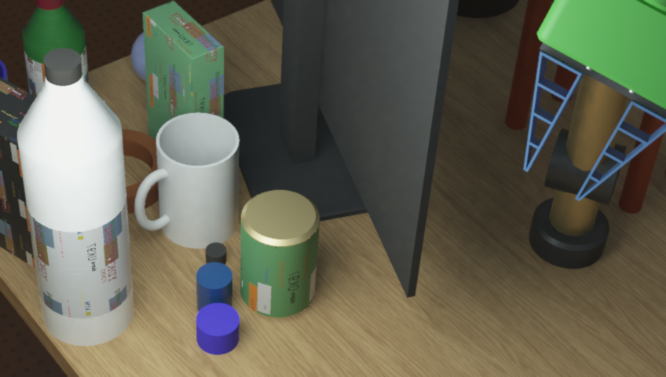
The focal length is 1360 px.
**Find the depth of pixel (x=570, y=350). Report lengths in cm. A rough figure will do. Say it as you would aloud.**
one hundred thirty-two centimetres

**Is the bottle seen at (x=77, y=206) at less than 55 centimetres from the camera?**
no

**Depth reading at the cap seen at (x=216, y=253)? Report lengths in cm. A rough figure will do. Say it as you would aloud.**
one hundred thirty-six centimetres

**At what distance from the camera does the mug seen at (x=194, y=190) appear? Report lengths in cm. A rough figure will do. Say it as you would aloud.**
one hundred thirty-three centimetres

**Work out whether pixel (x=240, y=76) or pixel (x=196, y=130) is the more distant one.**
pixel (x=240, y=76)

